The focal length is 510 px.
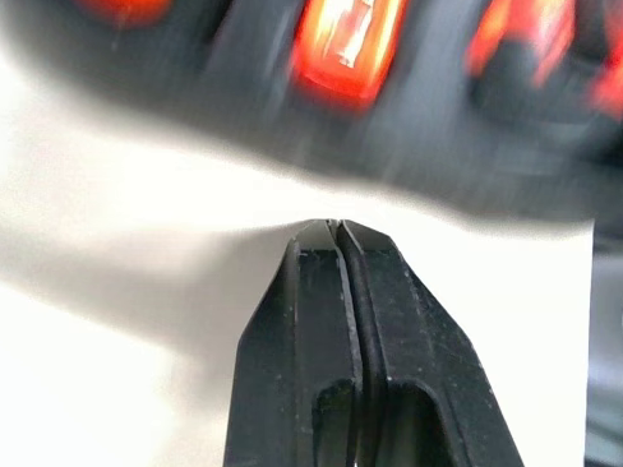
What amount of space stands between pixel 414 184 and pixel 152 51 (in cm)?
5.8

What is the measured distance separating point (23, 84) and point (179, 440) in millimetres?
72

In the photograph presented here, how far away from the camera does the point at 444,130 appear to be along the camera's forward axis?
0.108 m

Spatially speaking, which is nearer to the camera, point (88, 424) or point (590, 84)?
point (88, 424)

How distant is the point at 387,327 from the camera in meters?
0.066

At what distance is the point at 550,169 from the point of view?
111mm

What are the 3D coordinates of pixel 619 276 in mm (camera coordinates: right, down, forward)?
(65, 9, 109)

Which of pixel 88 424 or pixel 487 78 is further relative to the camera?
pixel 487 78

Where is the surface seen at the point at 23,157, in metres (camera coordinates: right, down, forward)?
(-0.054, -0.014, 0.091)

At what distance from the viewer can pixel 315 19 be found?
0.097m

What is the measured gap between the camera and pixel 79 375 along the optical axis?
8.7 cm

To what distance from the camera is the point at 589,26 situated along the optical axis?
11.7 centimetres

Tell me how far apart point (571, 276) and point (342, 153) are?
54 millimetres

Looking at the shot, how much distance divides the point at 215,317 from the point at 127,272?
18 mm

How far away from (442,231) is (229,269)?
0.142 ft

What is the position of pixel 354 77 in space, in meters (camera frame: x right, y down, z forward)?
(0.008, -0.031, 0.098)

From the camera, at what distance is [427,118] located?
0.107m

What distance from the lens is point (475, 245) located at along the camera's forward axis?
0.342 feet

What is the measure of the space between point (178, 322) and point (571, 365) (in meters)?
0.078

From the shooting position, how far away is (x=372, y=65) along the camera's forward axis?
3.88 inches
